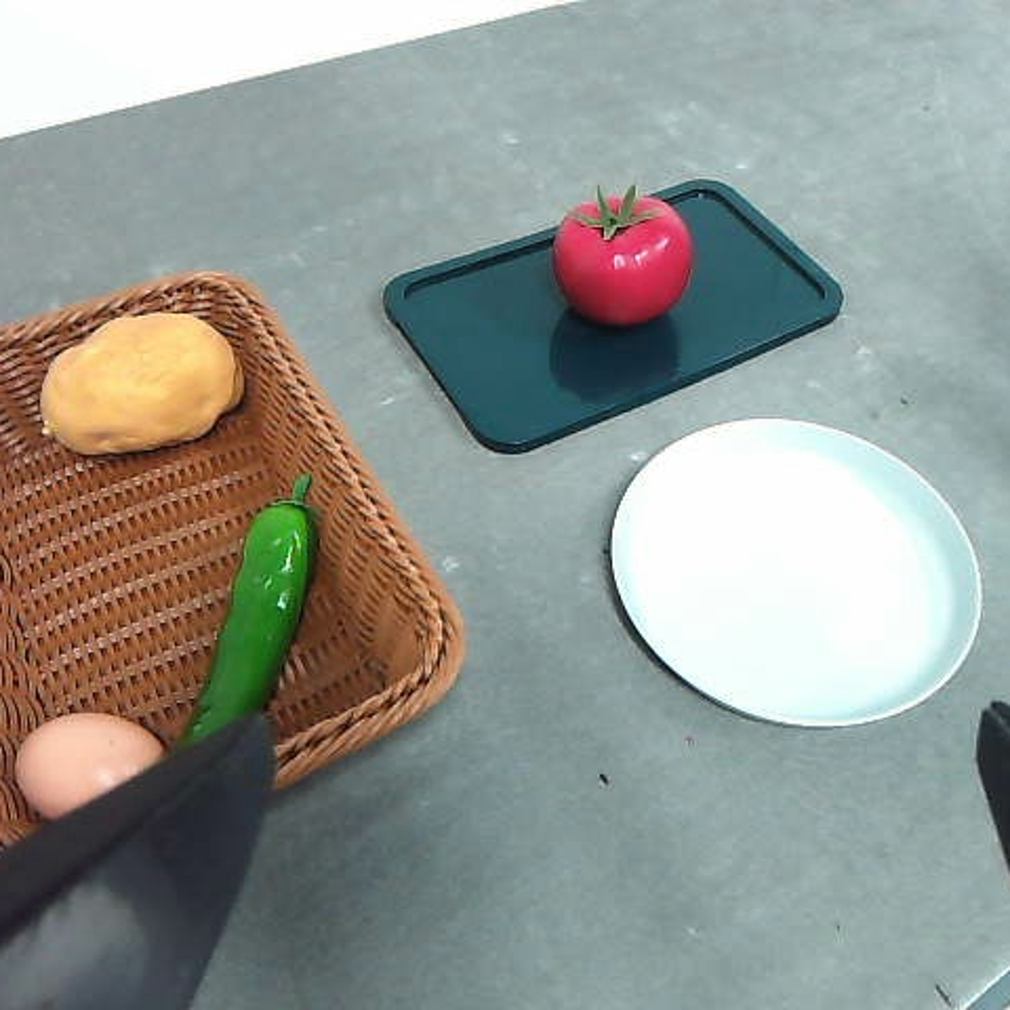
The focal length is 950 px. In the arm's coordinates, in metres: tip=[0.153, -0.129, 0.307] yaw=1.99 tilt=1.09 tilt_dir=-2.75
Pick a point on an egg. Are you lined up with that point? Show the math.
Egg: pixel (81, 760)
Spot straight below the gripper: below the image
Offset right in the image ~ -0.198 m
Offset up in the image ~ 0.111 m
Image right, in the arm's axes = (cos(yaw), sin(yaw)) = (cos(1.99), sin(1.99)) = (-0.407, 0.913)
Image up, in the arm's axes = (-sin(yaw), cos(yaw)) = (-0.913, -0.407)
Move = offset right * image right + offset up * image up = -0.198 * (-0.407, 0.913) + 0.111 * (-0.913, -0.407) = (-0.021, -0.226) m
New position = tip + move = (0.153, -0.129) + (-0.021, -0.226) = (0.132, -0.355) m
Length of the move = sqrt((-0.021)**2 + (-0.226)**2) = 0.227 m
Lined up (within 0.02 m)? 0.227 >= 0.02, so no
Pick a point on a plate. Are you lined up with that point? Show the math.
Plate: pixel (798, 571)
Spot straight below the gripper: below the image
Offset right in the image ~ 0.100 m
Offset up in the image ~ 0.243 m
Image right, in the arm's axes = (cos(yaw), sin(yaw)) = (cos(1.99), sin(1.99)) = (-0.407, 0.913)
Image up, in the arm's axes = (-sin(yaw), cos(yaw)) = (-0.913, -0.407)
Move = offset right * image right + offset up * image up = 0.100 * (-0.407, 0.913) + 0.243 * (-0.913, -0.407) = (-0.263, -0.008) m
New position = tip + move = (0.153, -0.129) + (-0.263, -0.008) = (-0.110, -0.137) m
Length of the move = sqrt((-0.263)**2 + (-0.008)**2) = 0.263 m
Lined up (within 0.02 m)? 0.263 >= 0.02, so no
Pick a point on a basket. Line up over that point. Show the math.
Basket: pixel (68, 571)
Spot straight below the gripper: below the image
Offset right in the image ~ -0.256 m
Offset up in the image ~ 0.222 m
Image right, in the arm's axes = (cos(yaw), sin(yaw)) = (cos(1.99), sin(1.99)) = (-0.407, 0.913)
Image up, in the arm's axes = (-sin(yaw), cos(yaw)) = (-0.913, -0.407)
Move = offset right * image right + offset up * image up = -0.256 * (-0.407, 0.913) + 0.222 * (-0.913, -0.407) = (-0.098, -0.324) m
New position = tip + move = (0.153, -0.129) + (-0.098, -0.324) = (0.055, -0.453) m
Length of the move = sqrt((-0.098)**2 + (-0.324)**2) = 0.338 m
Already lined up (within 0.02 m)? 0.338 >= 0.02, so no
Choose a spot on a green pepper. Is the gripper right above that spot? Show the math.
Green pepper: pixel (259, 611)
Spot straight below the gripper: below the image
Offset right in the image ~ -0.151 m
Offset up in the image ~ 0.184 m
Image right, in the arm's axes = (cos(yaw), sin(yaw)) = (cos(1.99), sin(1.99)) = (-0.407, 0.913)
Image up, in the arm's axes = (-sin(yaw), cos(yaw)) = (-0.913, -0.407)
Move = offset right * image right + offset up * image up = -0.151 * (-0.407, 0.913) + 0.184 * (-0.913, -0.407) = (-0.107, -0.213) m
New position = tip + move = (0.153, -0.129) + (-0.107, -0.213) = (0.046, -0.342) m
Length of the move = sqrt((-0.107)**2 + (-0.213)**2) = 0.238 m
Lined up (within 0.02 m)? 0.238 >= 0.02, so no
